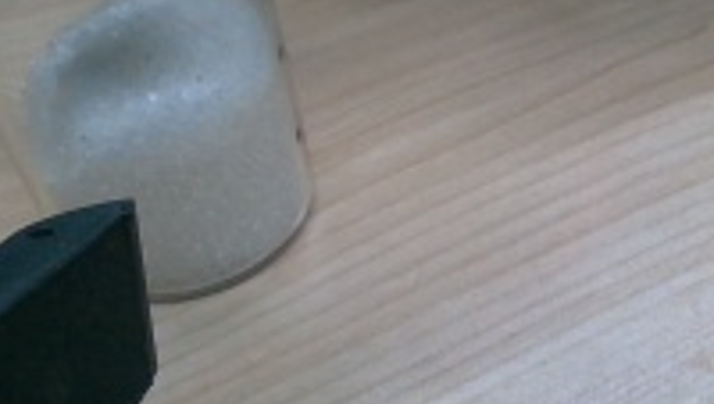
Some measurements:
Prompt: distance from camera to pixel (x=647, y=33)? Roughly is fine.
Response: I'd say 0.17 m.

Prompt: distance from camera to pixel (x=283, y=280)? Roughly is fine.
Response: I'd say 0.12 m.

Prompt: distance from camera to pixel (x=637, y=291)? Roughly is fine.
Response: I'd say 0.11 m.

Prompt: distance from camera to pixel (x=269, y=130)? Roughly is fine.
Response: I'd say 0.11 m.

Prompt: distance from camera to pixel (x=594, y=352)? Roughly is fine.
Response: I'd say 0.11 m.

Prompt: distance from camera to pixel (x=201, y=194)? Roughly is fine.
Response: I'd say 0.11 m.

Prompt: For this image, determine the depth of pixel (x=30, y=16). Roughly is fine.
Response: It's 0.09 m away.

